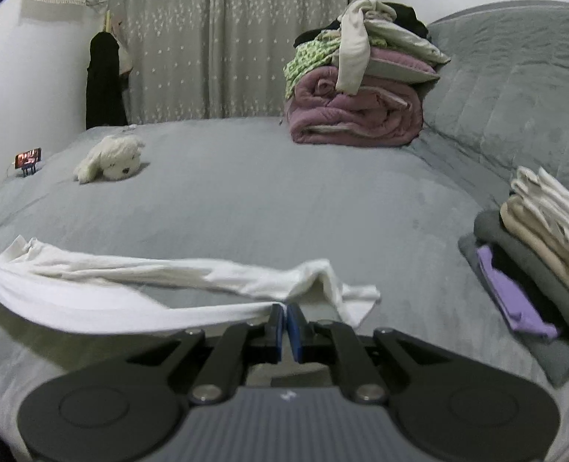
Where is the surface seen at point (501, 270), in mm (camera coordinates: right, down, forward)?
(314, 52, 304)

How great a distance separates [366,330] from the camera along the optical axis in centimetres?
27.8

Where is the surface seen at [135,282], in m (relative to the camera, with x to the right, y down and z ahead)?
(-0.190, 0.063, 0.309)

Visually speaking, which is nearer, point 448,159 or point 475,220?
point 475,220

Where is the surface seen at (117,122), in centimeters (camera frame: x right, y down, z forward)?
(-173.2, -115.4, 233.5)

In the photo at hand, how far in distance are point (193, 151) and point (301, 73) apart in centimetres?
53.2

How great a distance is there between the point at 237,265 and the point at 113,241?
258 millimetres

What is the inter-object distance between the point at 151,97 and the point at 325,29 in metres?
1.982

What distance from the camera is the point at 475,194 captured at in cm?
56.7

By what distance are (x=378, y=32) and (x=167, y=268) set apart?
1.074 m

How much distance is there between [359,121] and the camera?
97.6 cm

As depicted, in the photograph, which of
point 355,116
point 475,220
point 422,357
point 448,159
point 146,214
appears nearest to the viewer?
point 422,357

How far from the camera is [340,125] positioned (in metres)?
0.976

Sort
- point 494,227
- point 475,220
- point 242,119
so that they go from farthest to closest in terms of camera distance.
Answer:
point 242,119, point 475,220, point 494,227

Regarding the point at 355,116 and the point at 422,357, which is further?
the point at 355,116

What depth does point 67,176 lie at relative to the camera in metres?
0.746

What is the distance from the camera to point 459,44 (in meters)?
0.724

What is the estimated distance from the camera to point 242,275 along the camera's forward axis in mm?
316

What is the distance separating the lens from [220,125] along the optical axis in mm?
1334

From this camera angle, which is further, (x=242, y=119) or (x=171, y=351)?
(x=242, y=119)

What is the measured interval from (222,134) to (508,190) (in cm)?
108.5

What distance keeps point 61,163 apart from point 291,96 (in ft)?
3.534

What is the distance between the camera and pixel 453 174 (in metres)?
0.675
